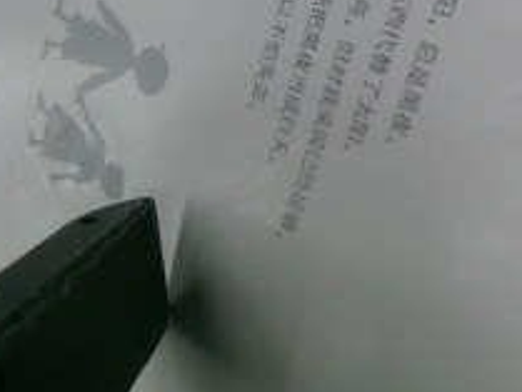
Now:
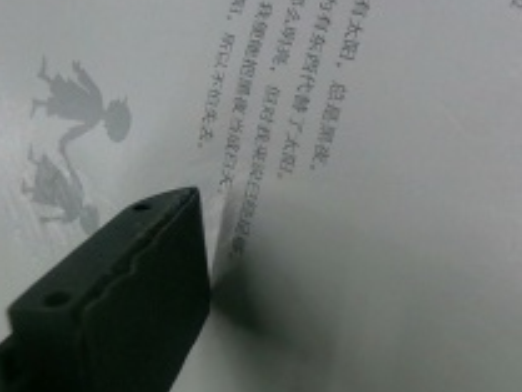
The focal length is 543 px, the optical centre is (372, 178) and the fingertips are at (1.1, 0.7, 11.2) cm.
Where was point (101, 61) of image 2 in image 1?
[133, 1]
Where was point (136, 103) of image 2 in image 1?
[175, 52]
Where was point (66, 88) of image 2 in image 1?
[87, 29]
